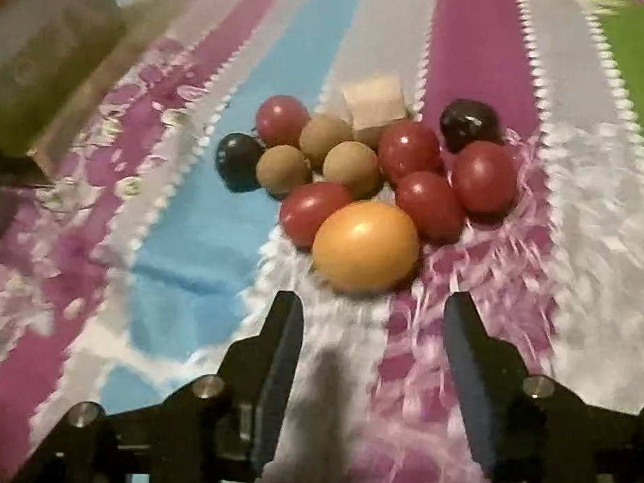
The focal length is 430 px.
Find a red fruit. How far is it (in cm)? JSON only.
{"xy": [425, 197], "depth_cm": 16.1}
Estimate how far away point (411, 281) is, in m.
0.159
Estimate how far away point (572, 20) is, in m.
0.241
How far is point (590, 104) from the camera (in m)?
0.194
